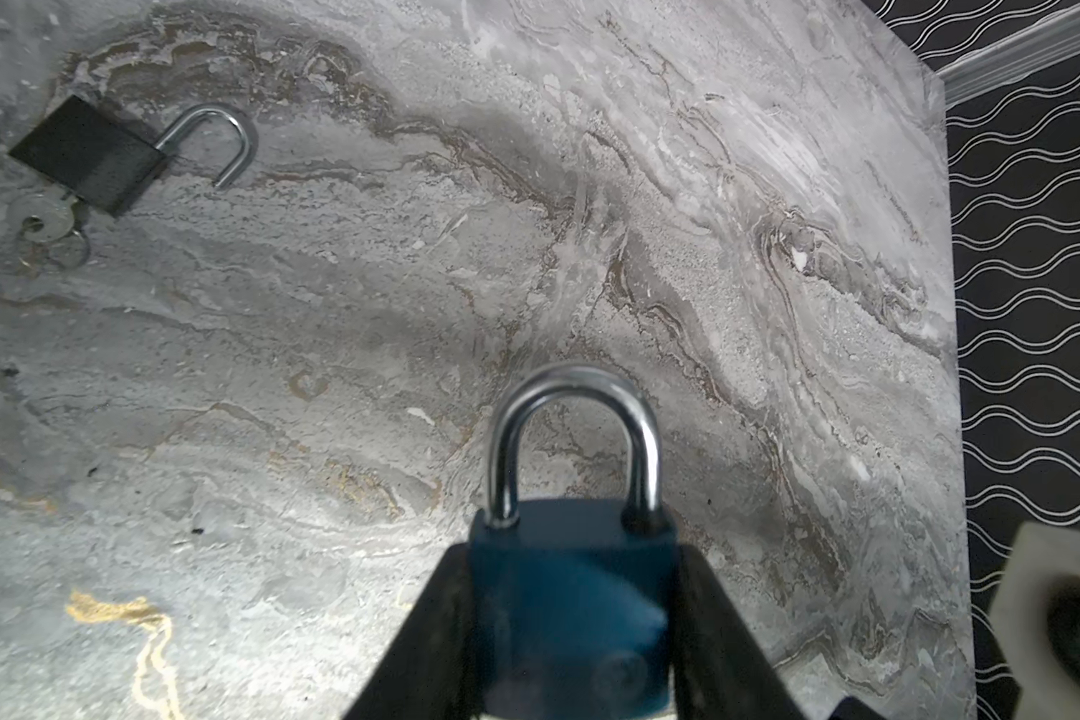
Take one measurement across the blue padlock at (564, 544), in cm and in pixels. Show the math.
Physical size ≈ 3.6 cm
Edge pixels: (469, 544), (675, 544)
Size in the image = 675 - 469 = 206 px
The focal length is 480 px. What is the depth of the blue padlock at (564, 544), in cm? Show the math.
Distance from the camera = focal length × physical size / size in the image = 480 × 3.6 / 206 = 8.4 cm
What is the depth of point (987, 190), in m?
0.605
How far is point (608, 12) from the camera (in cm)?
32.9
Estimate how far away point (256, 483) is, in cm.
19.6
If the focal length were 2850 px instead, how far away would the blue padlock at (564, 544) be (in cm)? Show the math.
Distance from the camera = focal length × physical size / size in the image = 2850 × 3.6 / 206 = 49.8 cm
